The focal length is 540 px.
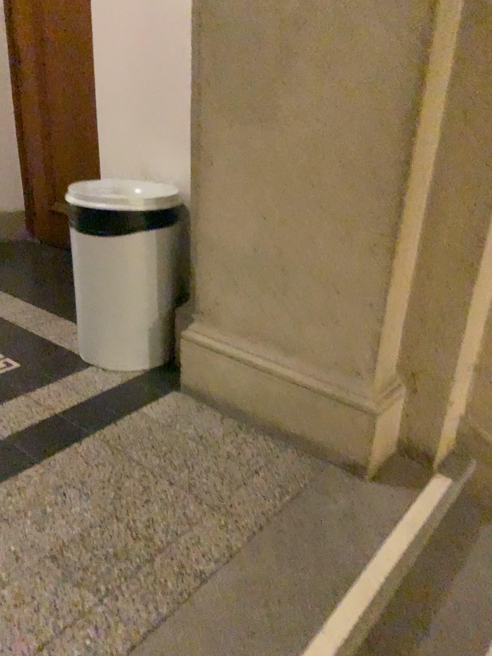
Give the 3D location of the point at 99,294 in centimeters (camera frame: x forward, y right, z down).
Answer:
(215, -57, -10)

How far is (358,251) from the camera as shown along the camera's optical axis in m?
1.55

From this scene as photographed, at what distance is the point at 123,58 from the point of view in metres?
2.33

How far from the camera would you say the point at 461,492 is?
6.13 feet

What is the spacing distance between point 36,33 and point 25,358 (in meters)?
2.30

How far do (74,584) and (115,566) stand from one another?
10cm

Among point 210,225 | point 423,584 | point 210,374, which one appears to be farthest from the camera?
point 210,374

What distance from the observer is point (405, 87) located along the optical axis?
1345 millimetres

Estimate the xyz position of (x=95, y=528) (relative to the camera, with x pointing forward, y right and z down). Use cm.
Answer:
(148, -41, 57)

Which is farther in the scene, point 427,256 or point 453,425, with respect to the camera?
point 453,425

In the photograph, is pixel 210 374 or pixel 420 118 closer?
pixel 420 118

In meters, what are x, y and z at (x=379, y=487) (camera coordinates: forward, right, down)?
(1.71, 0.42, 0.52)

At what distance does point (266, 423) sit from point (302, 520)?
0.43m

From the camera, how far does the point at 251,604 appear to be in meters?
1.29

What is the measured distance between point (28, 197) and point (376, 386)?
324cm

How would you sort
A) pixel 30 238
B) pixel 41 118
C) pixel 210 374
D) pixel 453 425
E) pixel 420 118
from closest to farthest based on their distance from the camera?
pixel 420 118 < pixel 453 425 < pixel 210 374 < pixel 41 118 < pixel 30 238

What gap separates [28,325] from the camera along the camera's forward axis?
2.72 meters

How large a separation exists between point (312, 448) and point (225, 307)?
1.87 feet

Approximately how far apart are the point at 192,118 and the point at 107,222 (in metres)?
0.49

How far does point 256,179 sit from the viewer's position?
5.55 feet

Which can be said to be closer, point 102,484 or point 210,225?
point 102,484

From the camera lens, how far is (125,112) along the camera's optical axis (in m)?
2.43

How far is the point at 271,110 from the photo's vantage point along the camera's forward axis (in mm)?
1587
